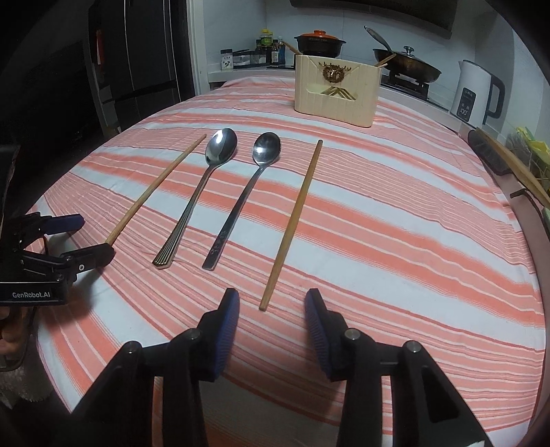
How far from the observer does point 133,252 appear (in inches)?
5.86

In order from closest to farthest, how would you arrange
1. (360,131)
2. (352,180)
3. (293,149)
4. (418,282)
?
(418,282) → (352,180) → (293,149) → (360,131)

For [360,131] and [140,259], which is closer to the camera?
[140,259]

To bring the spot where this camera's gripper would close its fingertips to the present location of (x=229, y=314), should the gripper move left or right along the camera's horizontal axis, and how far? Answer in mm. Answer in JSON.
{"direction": "left", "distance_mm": 21}

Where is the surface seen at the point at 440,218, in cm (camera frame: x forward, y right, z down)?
(17.2, 18.0, -2.1)

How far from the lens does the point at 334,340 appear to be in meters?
0.071

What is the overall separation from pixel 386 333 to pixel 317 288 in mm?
55

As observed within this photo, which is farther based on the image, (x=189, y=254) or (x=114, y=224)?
(x=114, y=224)

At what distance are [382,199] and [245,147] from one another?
181 mm

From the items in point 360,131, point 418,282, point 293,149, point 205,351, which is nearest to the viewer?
point 205,351

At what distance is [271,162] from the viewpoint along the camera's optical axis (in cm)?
22.5

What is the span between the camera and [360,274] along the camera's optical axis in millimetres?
136

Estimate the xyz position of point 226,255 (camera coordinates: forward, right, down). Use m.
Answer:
(0.148, -0.032, 0.012)

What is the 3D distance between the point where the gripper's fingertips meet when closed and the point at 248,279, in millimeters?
20

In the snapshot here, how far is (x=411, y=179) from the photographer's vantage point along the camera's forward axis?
0.217 m

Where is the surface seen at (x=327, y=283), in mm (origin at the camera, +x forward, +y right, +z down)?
(132, 36, 30)

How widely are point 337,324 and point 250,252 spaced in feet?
0.278

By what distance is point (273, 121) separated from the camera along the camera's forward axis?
326mm

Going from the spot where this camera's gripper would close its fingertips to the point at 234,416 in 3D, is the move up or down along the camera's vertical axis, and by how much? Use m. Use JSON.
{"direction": "down", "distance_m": 0.056}

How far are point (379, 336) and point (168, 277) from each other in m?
0.144

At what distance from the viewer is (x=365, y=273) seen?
137 mm

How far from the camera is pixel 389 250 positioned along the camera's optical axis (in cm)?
14.9

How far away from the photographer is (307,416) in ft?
0.259

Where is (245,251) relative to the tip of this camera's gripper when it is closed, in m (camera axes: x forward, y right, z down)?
(0.021, -0.019, -0.027)

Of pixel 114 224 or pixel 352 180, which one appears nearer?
pixel 114 224

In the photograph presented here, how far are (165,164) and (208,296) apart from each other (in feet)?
0.674

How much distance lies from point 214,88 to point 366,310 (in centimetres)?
103.2
